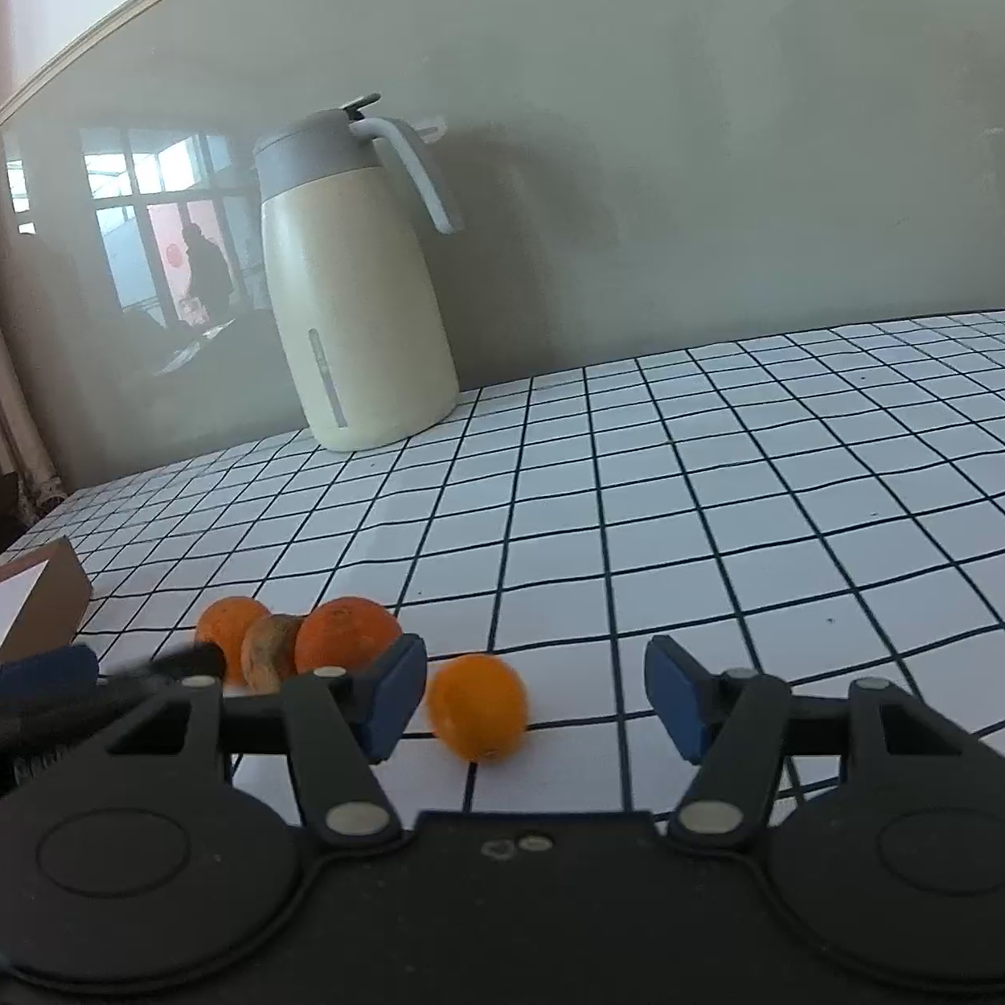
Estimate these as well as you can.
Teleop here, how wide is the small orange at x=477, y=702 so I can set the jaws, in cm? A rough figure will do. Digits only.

3

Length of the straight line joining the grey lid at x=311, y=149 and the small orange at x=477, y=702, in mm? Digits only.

404

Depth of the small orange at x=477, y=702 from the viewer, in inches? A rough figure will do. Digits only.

7

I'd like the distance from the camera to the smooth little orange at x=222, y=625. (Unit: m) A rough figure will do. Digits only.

0.22

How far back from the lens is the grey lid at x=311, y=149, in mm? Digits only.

365

